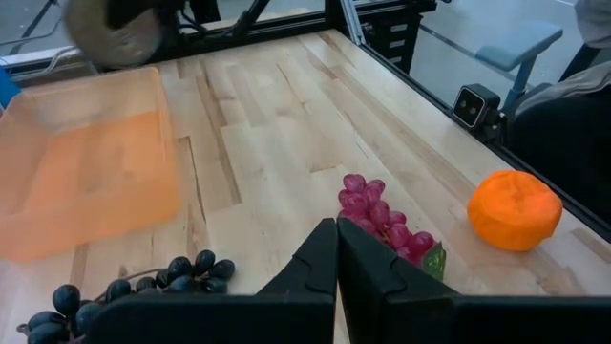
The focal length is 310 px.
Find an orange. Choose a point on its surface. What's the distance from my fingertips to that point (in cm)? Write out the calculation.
Where the fingertips would meet: pixel (337, 229), depth: about 11.0 cm
Orange: pixel (513, 210), depth: about 26.7 cm
Ahead = object depth - fingertip depth = 26.7 - 11.0 = 15.7 cm
Right of the fingertips: about 16.8 cm
Down from the fingertips: about 1.2 cm
Straight-line distance = sqrt(ahead^2 + right^2 + down^2) = sqrt(15.7^2 + 16.8^2 + 1.2^2) = 23.0 cm
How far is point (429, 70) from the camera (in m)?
2.363
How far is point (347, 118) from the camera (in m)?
0.460
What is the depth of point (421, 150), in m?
0.404
